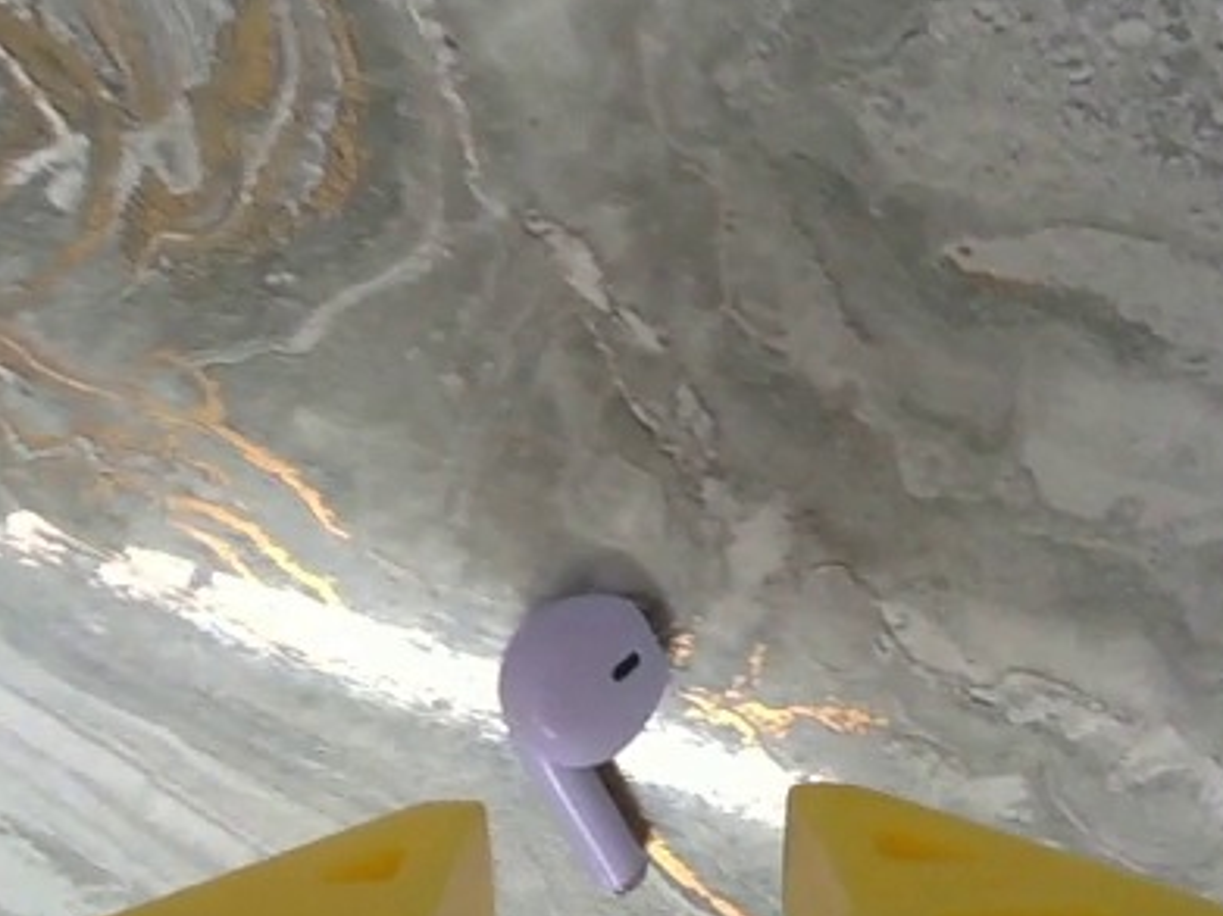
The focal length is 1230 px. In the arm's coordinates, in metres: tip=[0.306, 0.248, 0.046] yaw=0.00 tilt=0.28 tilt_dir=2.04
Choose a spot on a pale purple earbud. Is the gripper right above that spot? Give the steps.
Pale purple earbud: pixel (580, 664)
Spot straight below the gripper: (672, 681)
Error right in the image: about -0.009 m
Error up in the image: about 0.002 m
Image right, in the arm's axes = (cos(yaw), sin(yaw)) = (cos(0.00), sin(0.00)) = (1.000, 0.000)
Image up, in the arm's axes = (-sin(yaw), cos(yaw)) = (0.000, 1.000)
Move = error right * image right + error up * image up = -0.009 * (1.000, 0.000) + 0.002 * (0.000, 1.000) = (-0.009, 0.002) m
New position = tip + move = (0.306, 0.248) + (-0.009, 0.002) = (0.297, 0.250) m
Distance to move = sqrt((-0.009)^2 + 0.002^2) = 0.009 m
Lined up (within 0.02 m)? 0.009 < 0.02, so yes
